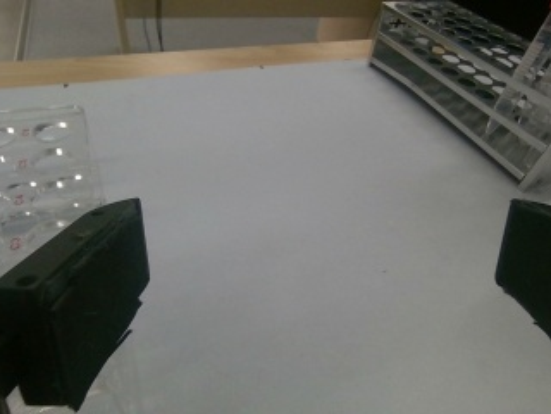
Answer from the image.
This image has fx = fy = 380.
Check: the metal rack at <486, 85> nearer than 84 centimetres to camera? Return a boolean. true
